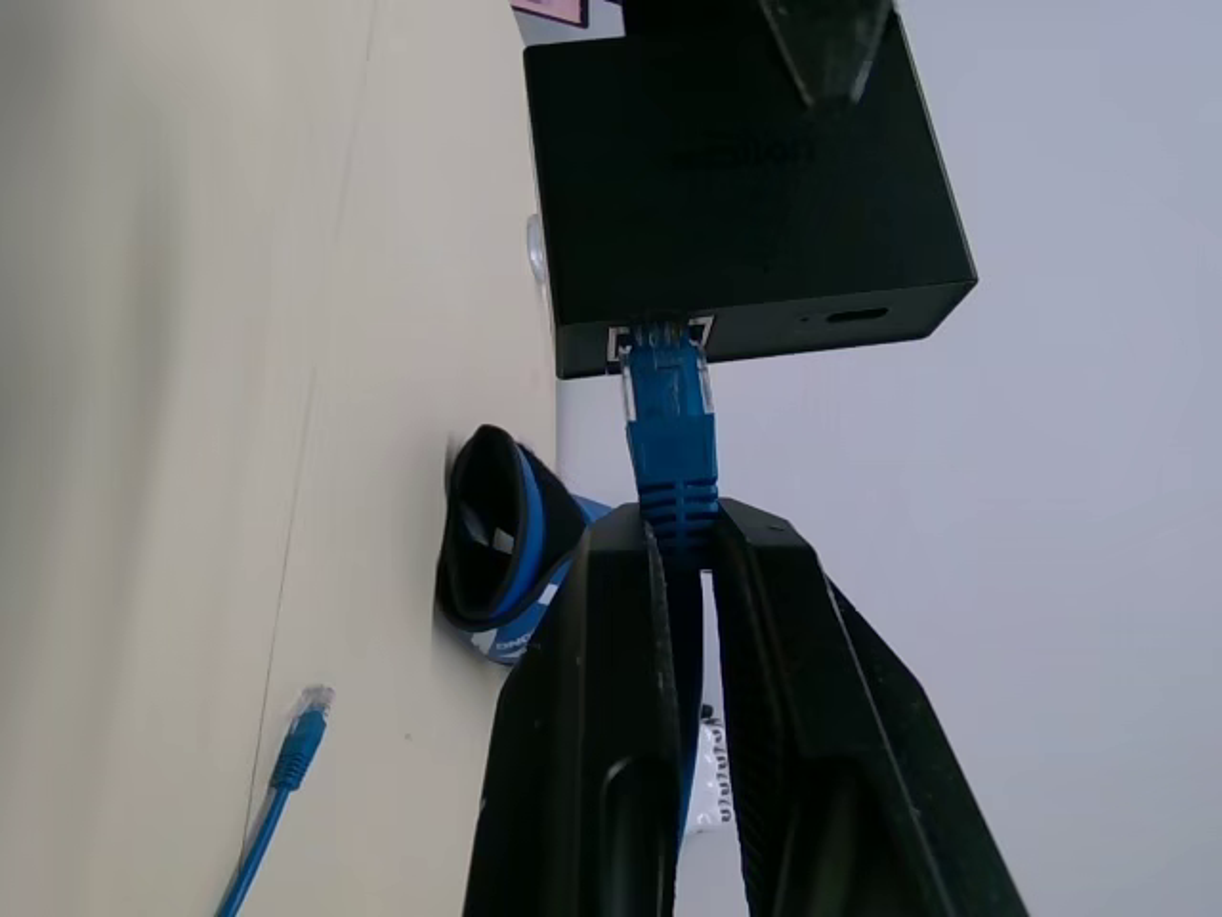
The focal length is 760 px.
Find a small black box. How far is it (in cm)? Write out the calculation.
Pixel: (697, 195)
Opposite edges: (542, 213), (941, 170)
Apparent span = sqrt((941 - 542)^2 + (213 - 170)^2) = 401 px
Physical span ≈ 5.3 cm
Distance = focal length * physical span / apparent span = 760 * 5.3 / 401 = 10.0 cm
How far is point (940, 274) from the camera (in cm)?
9.5
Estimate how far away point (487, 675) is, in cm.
49.5
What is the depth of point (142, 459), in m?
0.220
